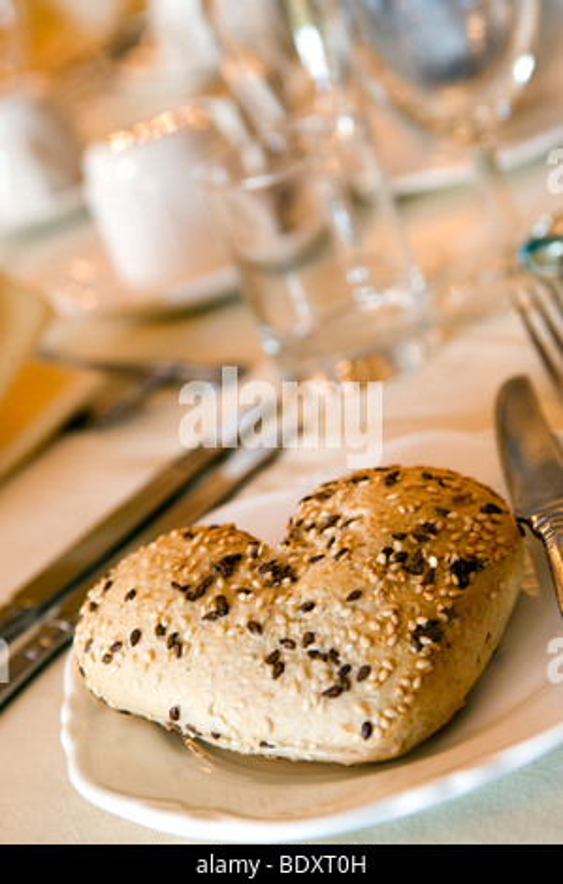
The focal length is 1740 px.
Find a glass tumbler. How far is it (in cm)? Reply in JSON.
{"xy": [321, 251], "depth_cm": 65.3}
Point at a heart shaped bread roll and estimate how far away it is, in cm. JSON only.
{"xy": [311, 621], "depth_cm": 43.2}
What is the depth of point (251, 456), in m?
0.577
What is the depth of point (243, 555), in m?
0.457
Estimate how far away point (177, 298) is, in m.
0.709
